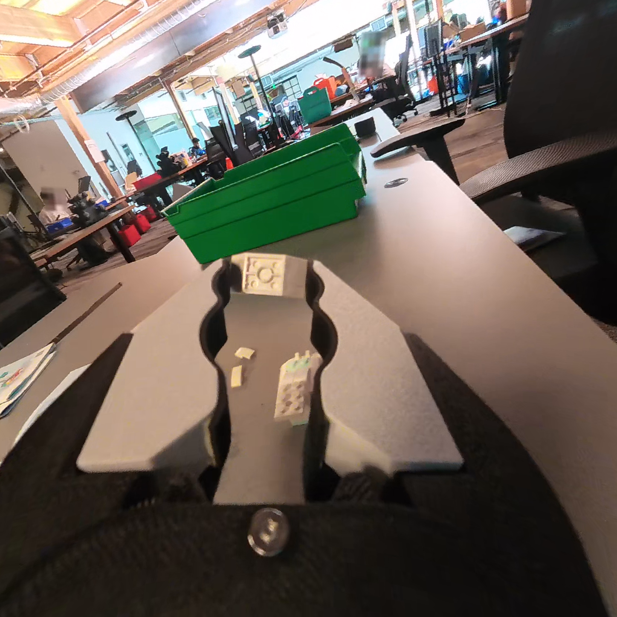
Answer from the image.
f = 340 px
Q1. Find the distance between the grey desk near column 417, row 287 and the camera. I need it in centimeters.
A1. about 29.0 centimeters

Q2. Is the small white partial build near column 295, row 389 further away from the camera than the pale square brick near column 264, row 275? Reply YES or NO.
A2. YES

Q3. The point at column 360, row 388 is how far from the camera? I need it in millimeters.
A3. about 80 millimeters

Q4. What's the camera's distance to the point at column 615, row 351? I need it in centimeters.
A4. about 18.8 centimeters

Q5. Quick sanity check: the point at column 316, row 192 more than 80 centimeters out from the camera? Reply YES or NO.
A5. NO

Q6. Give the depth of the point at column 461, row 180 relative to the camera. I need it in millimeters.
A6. about 2712 millimeters

